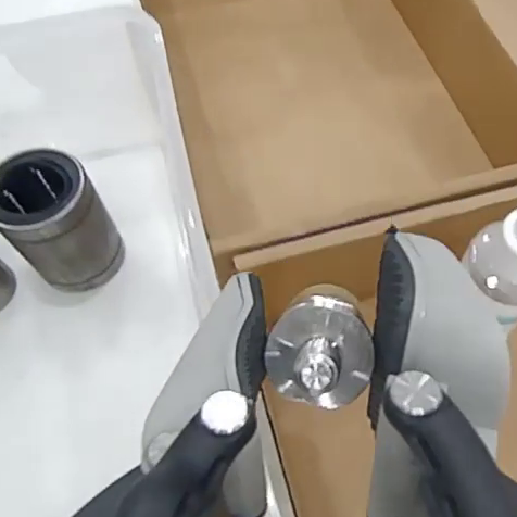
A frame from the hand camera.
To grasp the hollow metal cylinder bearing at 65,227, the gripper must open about 0.051 m.
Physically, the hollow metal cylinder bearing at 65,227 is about 0.083 m in length.
